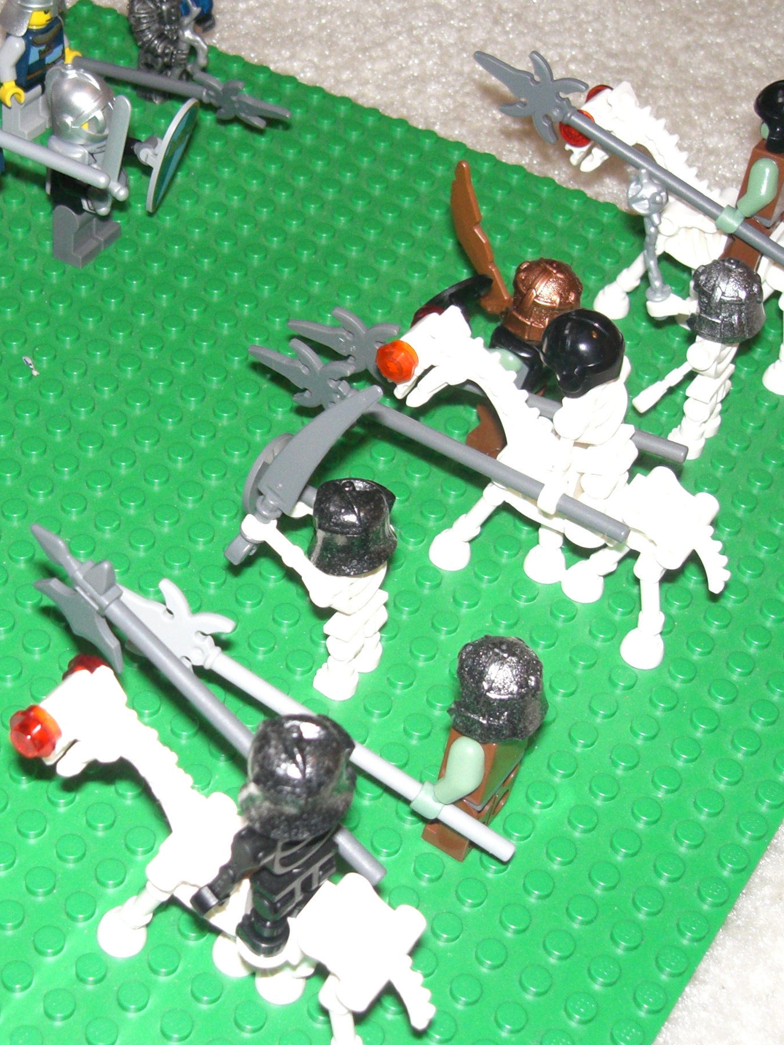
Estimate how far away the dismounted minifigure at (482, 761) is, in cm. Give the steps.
Edges: (516, 637), (456, 859)
True span ≈ 3.6 cm
Span in the image = sqrt((516 - 456)^2 + (859 - 637)^2) = 230 px
Focal length ≈ 1780 px
Distance = focal length * true span / span in the image = 1780 * 3.6 / 230 = 27.9 cm
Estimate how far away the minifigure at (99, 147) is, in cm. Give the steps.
Edges: (81, 68), (83, 264)
True span ≈ 4.3 cm
Span in the image = sqrt((83 - 81)^2 + (264 - 68)^2) = 196 px
Distance = focal length * true span / span in the image = 1780 * 4.3 / 196 = 39.1 cm
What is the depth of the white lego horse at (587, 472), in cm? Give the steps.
Edges: (377, 363), (718, 540)
True span ≈ 6.9 cm
Span in the image = sqrt((718 - 377)^2 + (540 - 363)^2) = 384 px
Distance = focal length * true span / span in the image = 1780 * 6.9 / 384 = 32.0 cm
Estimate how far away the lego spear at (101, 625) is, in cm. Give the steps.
Edges: (55, 534), (372, 884)
True span ≈ 7.2 cm
Span in the image = sqrt((372 - 55)^2 + (884 - 534)^2) = 472 px
Distance = focal length * true span / span in the image = 1780 * 7.2 / 472 = 27.2 cm
